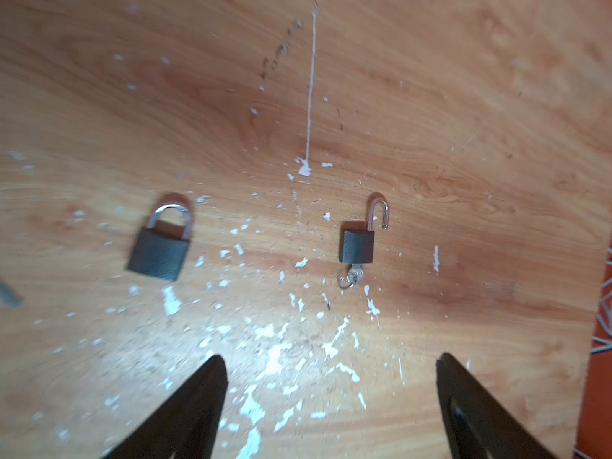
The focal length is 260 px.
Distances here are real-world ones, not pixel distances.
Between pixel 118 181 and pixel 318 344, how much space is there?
0.655 feet

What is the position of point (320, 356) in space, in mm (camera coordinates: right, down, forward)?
(15, 111, 245)

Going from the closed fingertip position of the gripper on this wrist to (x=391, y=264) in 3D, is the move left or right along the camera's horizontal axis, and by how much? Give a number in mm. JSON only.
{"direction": "right", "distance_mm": 81}

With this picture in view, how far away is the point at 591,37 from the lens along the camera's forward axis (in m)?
0.329

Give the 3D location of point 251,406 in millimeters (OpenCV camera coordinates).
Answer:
(-45, 141, 229)

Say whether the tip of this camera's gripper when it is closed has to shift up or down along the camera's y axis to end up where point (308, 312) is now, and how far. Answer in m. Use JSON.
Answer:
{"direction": "down", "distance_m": 0.022}

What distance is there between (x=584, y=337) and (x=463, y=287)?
30.2 centimetres

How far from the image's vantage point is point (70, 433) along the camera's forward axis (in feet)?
0.637

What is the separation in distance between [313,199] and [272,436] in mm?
200

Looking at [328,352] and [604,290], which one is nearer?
[328,352]

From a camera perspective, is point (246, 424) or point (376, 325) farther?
point (376, 325)

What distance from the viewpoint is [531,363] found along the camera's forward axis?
1.137ft

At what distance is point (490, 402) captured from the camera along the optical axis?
6.8 centimetres

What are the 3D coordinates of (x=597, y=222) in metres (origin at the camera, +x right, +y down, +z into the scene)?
(0.470, -0.009, 0.372)

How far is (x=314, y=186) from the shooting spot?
228mm

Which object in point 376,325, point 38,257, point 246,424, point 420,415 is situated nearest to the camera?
point 38,257

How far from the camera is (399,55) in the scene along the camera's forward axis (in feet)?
0.788

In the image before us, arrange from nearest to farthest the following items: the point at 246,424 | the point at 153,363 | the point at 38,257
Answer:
the point at 38,257, the point at 153,363, the point at 246,424

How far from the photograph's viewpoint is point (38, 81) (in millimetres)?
170

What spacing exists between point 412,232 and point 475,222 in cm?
9.3

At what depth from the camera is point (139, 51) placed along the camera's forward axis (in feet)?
0.598

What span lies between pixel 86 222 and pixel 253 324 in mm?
134

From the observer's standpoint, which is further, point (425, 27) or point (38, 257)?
point (425, 27)

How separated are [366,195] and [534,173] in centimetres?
26.1

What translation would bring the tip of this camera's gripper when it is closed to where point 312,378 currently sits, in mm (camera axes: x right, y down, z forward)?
(-1, 82, 149)

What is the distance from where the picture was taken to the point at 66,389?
19.1cm

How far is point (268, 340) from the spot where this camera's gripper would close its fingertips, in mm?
145
